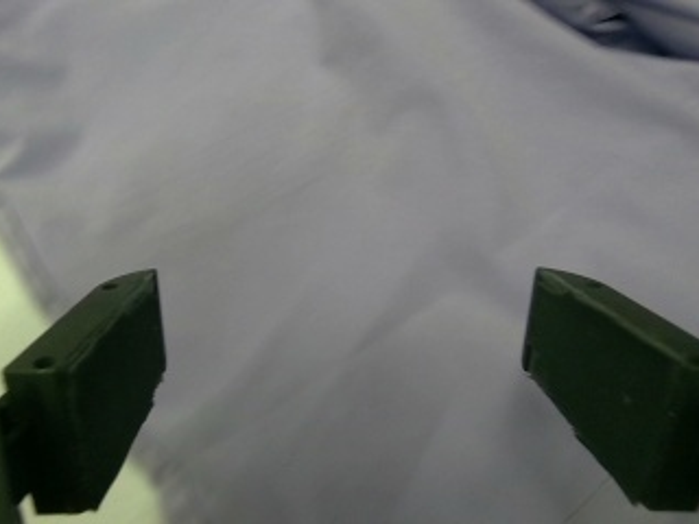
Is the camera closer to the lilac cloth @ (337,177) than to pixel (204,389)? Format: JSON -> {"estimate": false}
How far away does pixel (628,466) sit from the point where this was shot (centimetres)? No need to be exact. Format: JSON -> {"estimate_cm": 7}
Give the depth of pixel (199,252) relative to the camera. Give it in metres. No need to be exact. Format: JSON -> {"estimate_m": 0.15}
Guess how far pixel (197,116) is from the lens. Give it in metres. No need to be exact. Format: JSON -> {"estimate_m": 0.17}
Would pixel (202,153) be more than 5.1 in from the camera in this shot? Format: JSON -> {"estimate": true}
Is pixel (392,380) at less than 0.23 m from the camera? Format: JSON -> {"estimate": true}
